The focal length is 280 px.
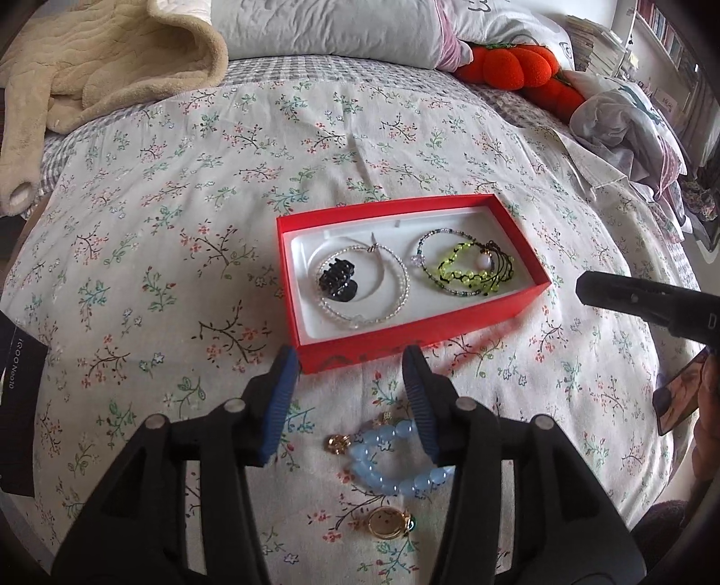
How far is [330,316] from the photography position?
0.165 meters

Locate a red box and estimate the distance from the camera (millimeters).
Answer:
(525, 257), 180 millimeters

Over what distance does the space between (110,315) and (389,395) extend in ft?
0.780

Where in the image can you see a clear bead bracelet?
(396, 306)

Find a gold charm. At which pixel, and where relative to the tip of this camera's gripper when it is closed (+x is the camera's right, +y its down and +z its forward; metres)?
[338,444], offset (-0.006, 0.069, 0.027)

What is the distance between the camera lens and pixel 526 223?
26.6cm

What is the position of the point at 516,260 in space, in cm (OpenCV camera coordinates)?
(13.0, -1.8, 18.5)

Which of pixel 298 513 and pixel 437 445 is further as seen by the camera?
pixel 298 513

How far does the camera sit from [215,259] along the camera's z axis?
215 millimetres

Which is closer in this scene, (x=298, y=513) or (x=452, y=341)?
(x=298, y=513)

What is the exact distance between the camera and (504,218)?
0.196m

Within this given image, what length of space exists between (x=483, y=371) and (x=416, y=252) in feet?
0.332

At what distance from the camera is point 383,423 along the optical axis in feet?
0.547

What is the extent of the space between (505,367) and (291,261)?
7.02 inches

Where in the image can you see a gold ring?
(388, 522)

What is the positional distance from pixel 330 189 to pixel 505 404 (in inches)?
9.80

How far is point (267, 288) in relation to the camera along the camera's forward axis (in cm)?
20.8

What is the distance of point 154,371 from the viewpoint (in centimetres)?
15.7

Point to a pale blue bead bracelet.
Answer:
[391, 458]

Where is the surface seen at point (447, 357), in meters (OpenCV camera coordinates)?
(0.072, 0.054, 0.187)

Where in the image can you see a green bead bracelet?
[468,269]

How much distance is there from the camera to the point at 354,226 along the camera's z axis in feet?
0.637

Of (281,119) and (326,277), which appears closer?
(326,277)
